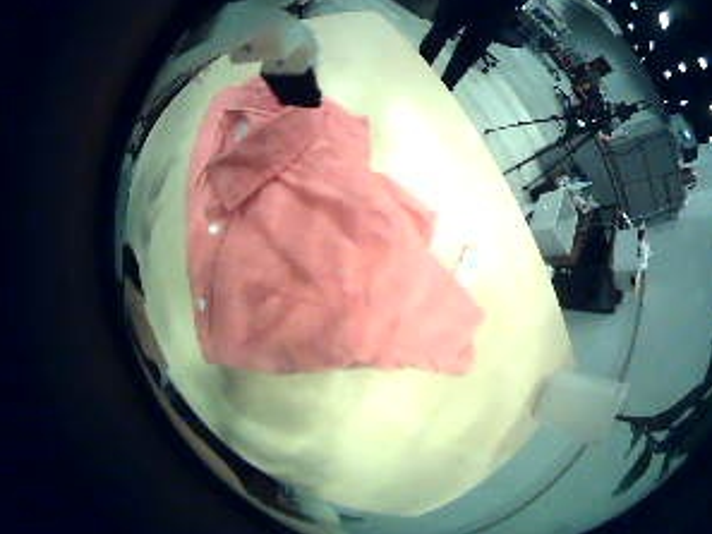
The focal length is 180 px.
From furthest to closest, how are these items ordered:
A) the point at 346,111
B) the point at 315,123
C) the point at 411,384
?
the point at 411,384, the point at 346,111, the point at 315,123

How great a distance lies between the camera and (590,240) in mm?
465

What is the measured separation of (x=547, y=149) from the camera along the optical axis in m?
0.436

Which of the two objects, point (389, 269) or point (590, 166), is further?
point (590, 166)

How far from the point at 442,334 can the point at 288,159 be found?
0.236 metres

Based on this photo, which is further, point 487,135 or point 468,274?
point 487,135

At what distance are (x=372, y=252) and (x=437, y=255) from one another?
3.71 inches

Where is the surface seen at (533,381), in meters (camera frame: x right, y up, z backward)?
(0.347, -0.295, -0.239)

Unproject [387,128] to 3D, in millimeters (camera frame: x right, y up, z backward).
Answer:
(26, 188, -204)

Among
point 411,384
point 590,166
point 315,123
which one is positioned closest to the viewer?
point 315,123

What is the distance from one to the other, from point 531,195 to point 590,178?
0.665 m

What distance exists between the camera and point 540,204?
71.5 centimetres

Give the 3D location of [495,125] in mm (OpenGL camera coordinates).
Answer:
(1096, 1256, -924)

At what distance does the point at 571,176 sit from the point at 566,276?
1008 mm

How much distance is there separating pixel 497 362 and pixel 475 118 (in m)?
1.706

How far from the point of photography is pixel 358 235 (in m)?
0.176

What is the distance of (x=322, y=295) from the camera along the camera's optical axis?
6.58 inches

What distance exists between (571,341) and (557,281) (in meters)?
0.421

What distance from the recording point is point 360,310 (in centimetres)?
16.7

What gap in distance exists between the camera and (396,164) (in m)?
0.207

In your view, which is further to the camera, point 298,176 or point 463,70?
point 463,70

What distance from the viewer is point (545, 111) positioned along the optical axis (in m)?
0.895

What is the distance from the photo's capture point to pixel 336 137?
183mm
